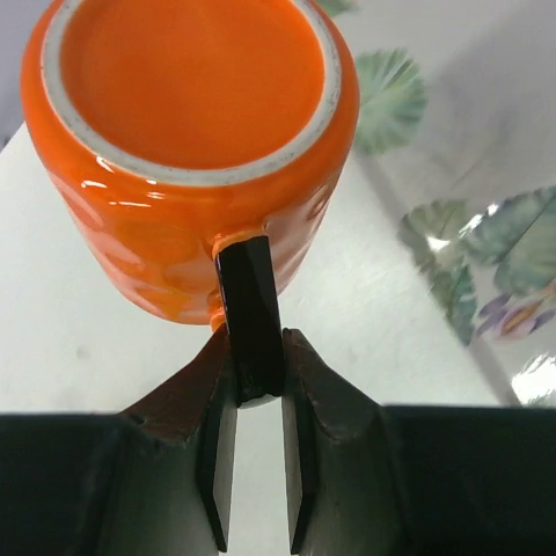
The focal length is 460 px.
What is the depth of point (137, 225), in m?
0.10
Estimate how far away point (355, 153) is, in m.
0.32
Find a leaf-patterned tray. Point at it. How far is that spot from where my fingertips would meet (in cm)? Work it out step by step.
Where the fingertips would meet: pixel (261, 333), depth ≈ 14.9 cm
Leaf-patterned tray: pixel (499, 153), depth ≈ 27.7 cm
Ahead = object depth - fingertip depth = 27.7 - 14.9 = 12.8 cm
Right of the fingertips ≈ 14.4 cm
Down from the fingertips ≈ -9.4 cm
Straight-line distance = √(ahead² + right² + down²) = √(12.8² + 14.4² + (-9.4)²) = 21.4 cm
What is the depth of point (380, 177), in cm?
31.7
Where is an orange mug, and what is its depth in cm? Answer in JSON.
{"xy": [191, 122], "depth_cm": 10.4}
